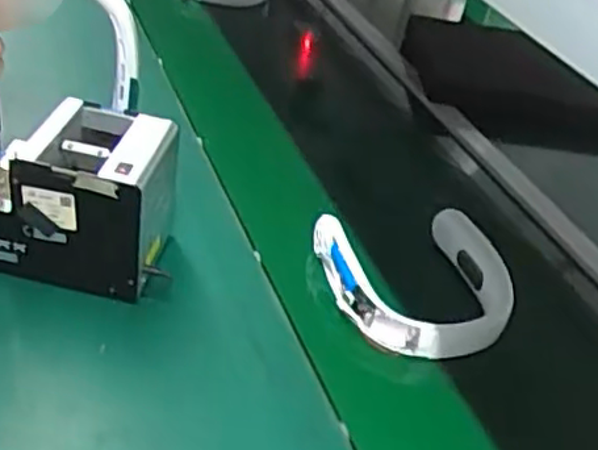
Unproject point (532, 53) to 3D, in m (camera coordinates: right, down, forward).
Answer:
(0.400, -0.293, 1.344)

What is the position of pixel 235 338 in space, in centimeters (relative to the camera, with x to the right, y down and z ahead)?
(-6.3, 11.3, 77.1)

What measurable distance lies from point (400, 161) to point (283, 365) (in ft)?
3.31

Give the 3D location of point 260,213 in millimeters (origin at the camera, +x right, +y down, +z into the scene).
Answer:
(-50, -15, 1016)

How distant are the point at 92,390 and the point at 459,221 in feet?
1.56

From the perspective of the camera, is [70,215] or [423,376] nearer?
[70,215]

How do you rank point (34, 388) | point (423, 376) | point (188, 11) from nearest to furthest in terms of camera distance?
point (34, 388), point (423, 376), point (188, 11)

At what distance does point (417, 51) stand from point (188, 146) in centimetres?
59.3

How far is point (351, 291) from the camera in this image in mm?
826

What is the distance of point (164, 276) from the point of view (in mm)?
797

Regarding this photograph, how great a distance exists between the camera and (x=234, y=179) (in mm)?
1073

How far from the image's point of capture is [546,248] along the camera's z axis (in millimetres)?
1160

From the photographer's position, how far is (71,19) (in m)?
0.93

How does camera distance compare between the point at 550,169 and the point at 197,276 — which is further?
the point at 550,169

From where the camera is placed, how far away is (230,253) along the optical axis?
2.821 feet

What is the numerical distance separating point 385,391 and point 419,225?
84.8 centimetres

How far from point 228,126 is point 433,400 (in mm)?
527

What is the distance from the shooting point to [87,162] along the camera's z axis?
75.0cm

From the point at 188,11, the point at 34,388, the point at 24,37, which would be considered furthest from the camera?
the point at 188,11

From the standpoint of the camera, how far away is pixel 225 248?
86.4cm

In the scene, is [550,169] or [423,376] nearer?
[423,376]

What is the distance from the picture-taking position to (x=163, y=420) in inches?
26.52

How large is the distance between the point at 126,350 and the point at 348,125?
1.13 meters
